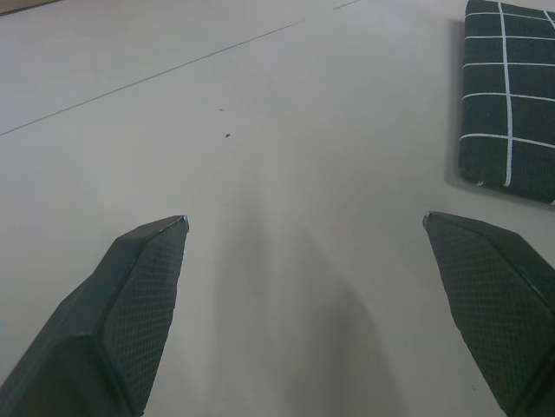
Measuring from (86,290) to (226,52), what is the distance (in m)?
0.239

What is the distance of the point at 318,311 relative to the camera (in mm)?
132

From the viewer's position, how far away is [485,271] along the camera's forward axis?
72mm

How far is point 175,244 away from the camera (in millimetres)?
91

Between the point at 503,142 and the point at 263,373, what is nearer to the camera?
the point at 263,373

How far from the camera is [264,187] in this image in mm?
170

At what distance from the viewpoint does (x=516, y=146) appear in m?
0.163

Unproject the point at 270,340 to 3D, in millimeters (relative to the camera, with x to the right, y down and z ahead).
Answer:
(-2, 48, 125)

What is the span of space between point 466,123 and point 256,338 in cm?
15.1

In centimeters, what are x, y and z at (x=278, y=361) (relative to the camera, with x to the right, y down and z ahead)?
(0.1, 5.4, 11.9)

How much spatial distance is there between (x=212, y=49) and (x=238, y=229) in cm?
17.2

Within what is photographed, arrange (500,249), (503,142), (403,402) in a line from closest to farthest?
1. (500,249)
2. (403,402)
3. (503,142)

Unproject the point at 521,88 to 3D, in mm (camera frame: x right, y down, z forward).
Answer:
(138, -68, 190)

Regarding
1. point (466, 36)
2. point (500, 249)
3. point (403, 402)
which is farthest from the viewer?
point (466, 36)

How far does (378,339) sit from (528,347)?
6.7 cm

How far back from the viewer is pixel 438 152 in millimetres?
191

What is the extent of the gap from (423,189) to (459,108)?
8.4cm

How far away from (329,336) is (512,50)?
218 millimetres

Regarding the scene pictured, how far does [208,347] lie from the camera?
12.2 cm

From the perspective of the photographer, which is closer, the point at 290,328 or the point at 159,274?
the point at 159,274

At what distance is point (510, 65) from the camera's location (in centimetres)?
20.5

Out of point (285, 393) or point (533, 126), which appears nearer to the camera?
point (285, 393)

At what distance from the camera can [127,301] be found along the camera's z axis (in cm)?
6.2
